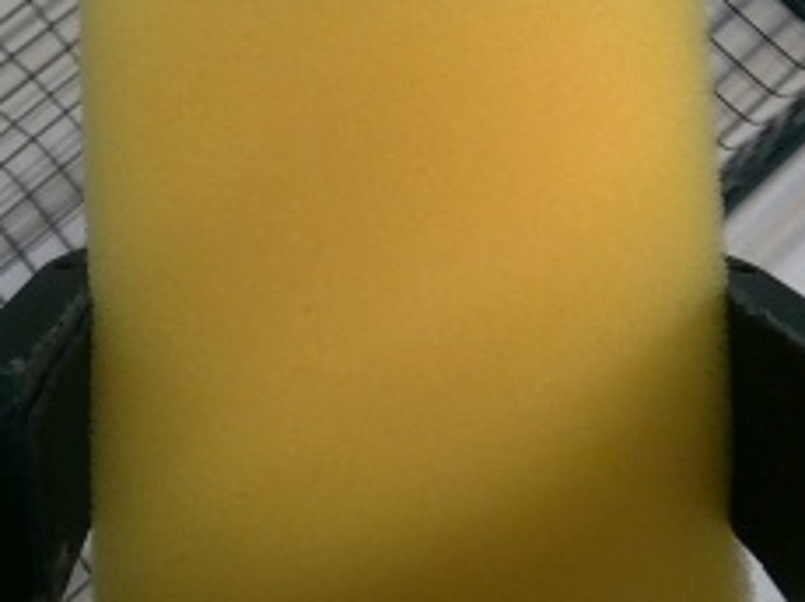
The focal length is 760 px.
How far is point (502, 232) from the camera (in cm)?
7.2
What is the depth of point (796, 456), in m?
0.07
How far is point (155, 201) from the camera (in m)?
0.07
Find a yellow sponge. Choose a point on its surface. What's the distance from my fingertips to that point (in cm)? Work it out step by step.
Where the fingertips would meet: at (390, 288), depth ≈ 11.4 cm
Yellow sponge: at (404, 222), depth ≈ 7.2 cm
Forward = object depth - fingertip depth = 7.2 - 11.4 = -4.2 cm
Right of the fingertips ≈ -0.2 cm
Down from the fingertips ≈ -0.9 cm
Straight-line distance = √(forward² + right² + down²) = √((-4.2)² + (-0.2)² + (-0.9)²) = 4.3 cm
